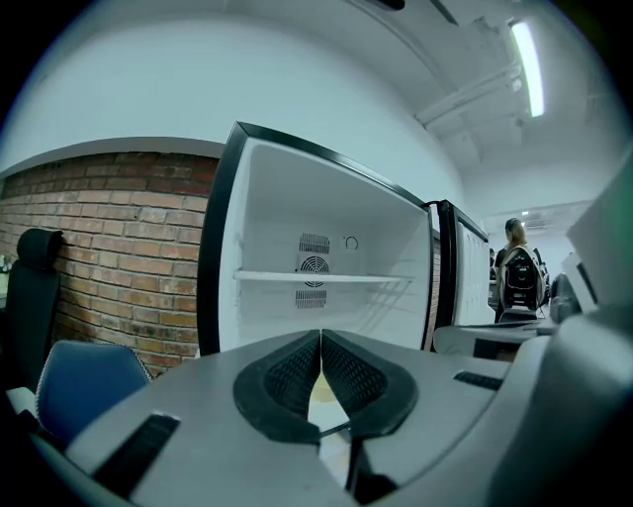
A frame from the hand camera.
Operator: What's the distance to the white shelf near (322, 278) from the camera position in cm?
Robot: 22.1 cm
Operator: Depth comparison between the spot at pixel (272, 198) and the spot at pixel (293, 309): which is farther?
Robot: The spot at pixel (293, 309)
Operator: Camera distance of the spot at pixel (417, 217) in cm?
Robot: 31.1 cm
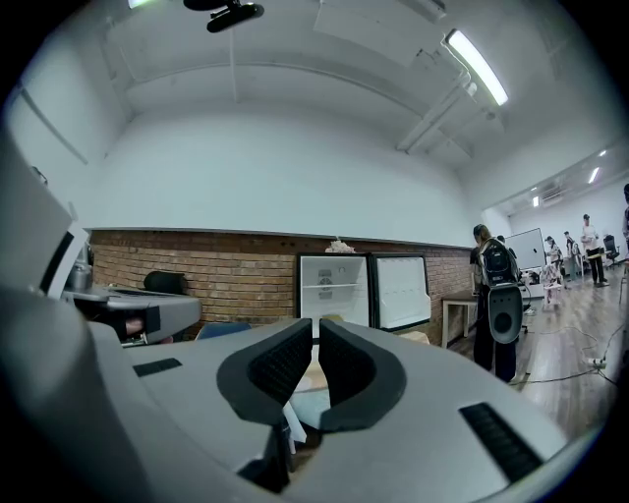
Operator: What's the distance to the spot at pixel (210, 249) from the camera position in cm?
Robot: 105.8 cm
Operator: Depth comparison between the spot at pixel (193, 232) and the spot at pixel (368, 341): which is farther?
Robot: The spot at pixel (193, 232)
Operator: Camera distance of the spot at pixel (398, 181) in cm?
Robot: 157.0 cm
